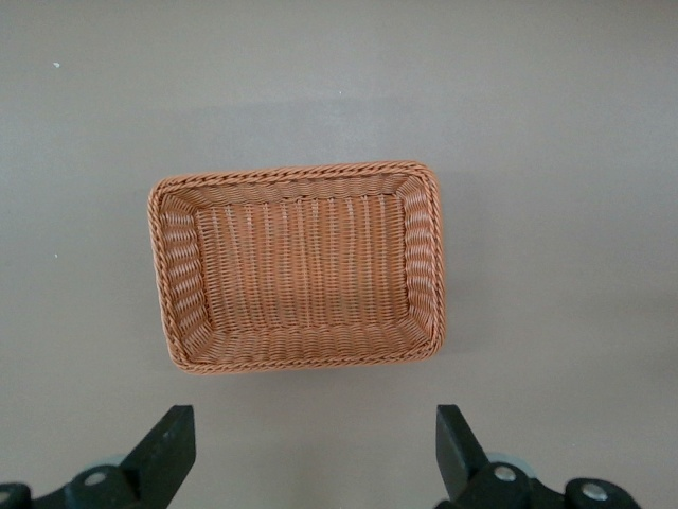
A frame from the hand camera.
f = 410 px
Tell me if the point at (588, 480) is farther away than the point at (188, 279).
nope

In three-dimensional space, how far apart are the point at (362, 70) and the point at (203, 215) (mm)?
276mm

Give an estimate of the distance between the point at (652, 295) and the point at (588, 480). I need it in mm.
592mm

Camera distance of the point at (362, 70) (mm)?
519mm

So how far away from us is the point at (203, 215) in this picture (mm)?
536mm

What depth would a depth sensor at the camera report for the point at (652, 295) (mm)?
564mm

